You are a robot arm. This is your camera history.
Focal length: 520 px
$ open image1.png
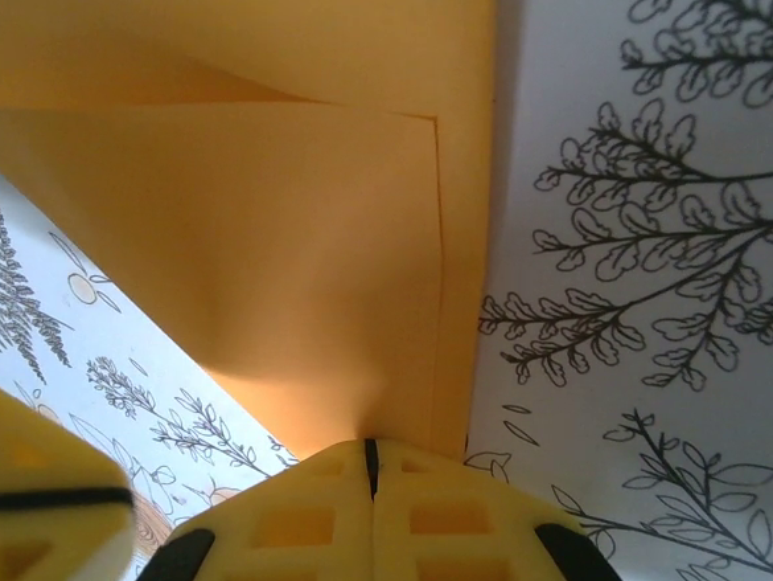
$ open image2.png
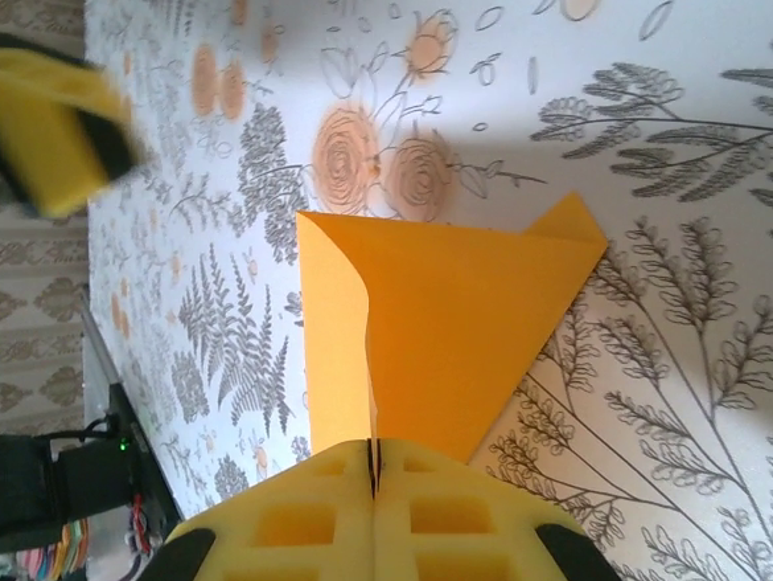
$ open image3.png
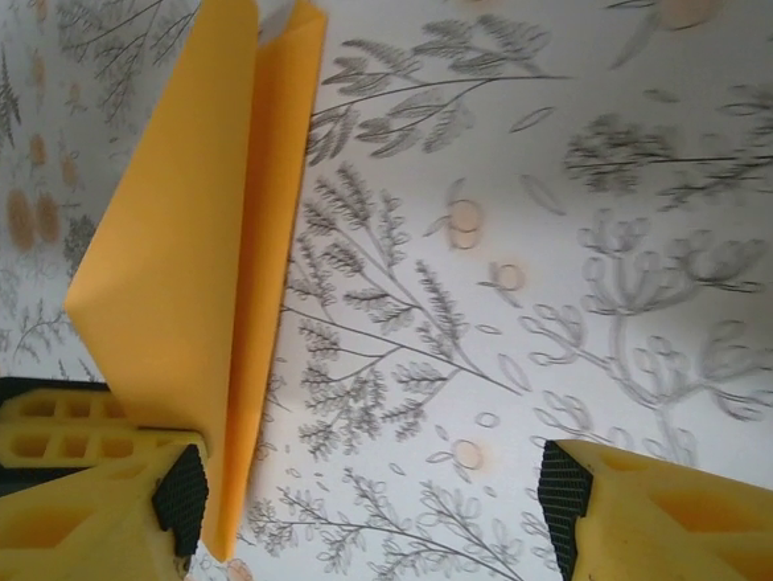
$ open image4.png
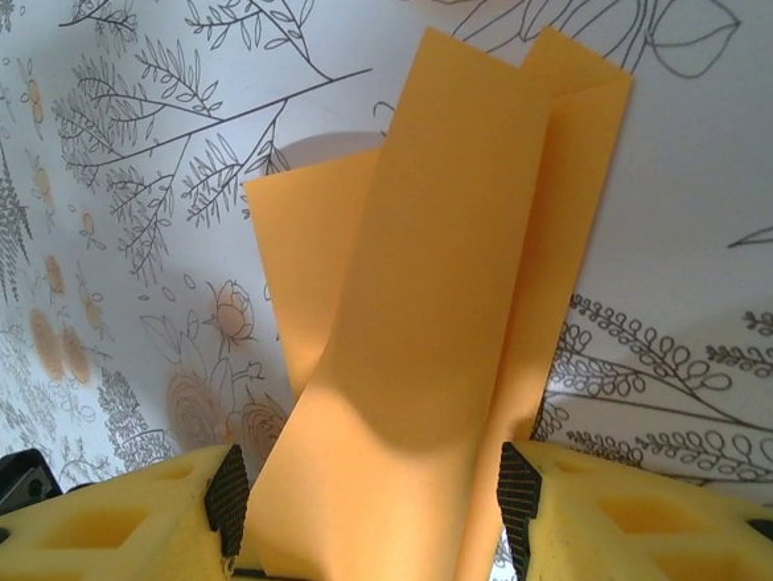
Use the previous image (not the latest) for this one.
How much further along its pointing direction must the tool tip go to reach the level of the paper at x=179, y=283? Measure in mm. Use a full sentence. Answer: Only counting the approach direction, the paper at x=179, y=283 is forward of the fingertip plane by 66 millimeters.
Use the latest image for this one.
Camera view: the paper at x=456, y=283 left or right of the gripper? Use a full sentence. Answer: With respect to the fingers, the paper at x=456, y=283 is located on the right.
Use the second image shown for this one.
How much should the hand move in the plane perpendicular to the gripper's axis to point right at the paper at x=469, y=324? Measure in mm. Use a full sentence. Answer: For a straight-on approach to the paper at x=469, y=324, shift the end effector 23 millimeters right and 9 millimeters up.
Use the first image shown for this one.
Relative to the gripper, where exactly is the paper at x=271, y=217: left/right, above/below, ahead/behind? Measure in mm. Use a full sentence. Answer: To bring the fingertips to the paper at x=271, y=217, the gripper must move 15 millimeters left, 46 millimeters up and 3 millimeters forward.
